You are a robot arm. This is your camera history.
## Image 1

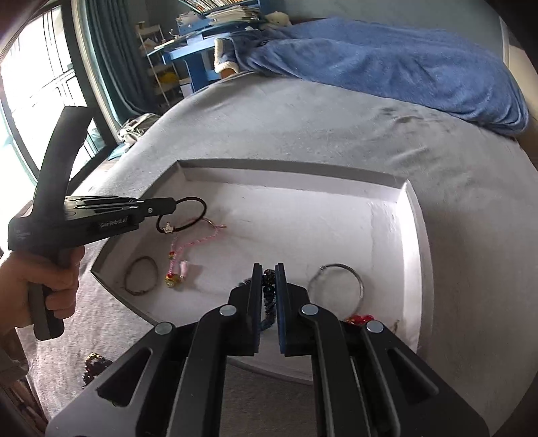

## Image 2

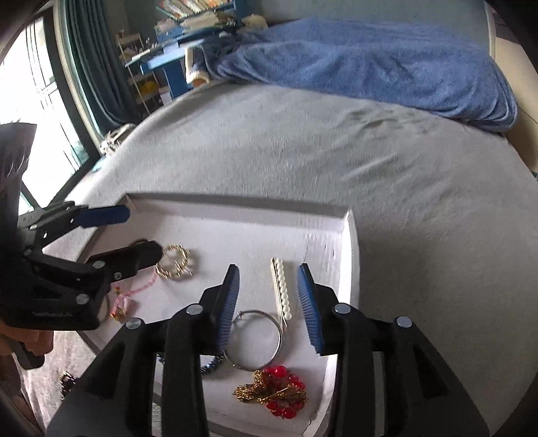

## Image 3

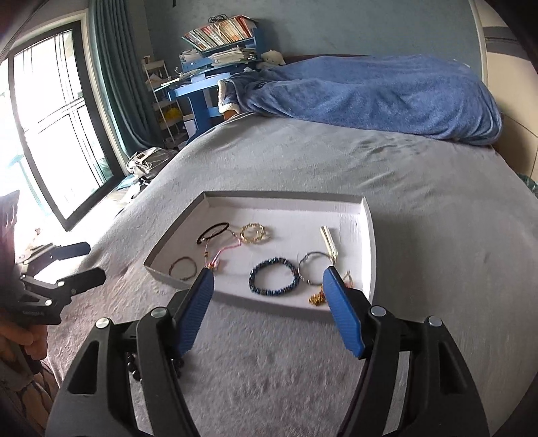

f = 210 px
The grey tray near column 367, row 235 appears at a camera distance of 24.5 centimeters.
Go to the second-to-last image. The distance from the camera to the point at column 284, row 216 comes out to 19.8 centimeters.
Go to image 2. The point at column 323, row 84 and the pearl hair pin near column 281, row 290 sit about 70.3 centimeters from each other.
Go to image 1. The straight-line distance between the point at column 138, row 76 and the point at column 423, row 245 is 217.4 centimeters.
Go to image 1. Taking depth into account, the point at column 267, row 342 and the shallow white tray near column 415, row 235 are 15.0 centimeters apart.
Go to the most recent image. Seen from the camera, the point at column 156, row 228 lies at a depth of 37.4 centimeters.
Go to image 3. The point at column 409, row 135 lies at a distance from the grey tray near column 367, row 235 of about 66.0 centimeters.
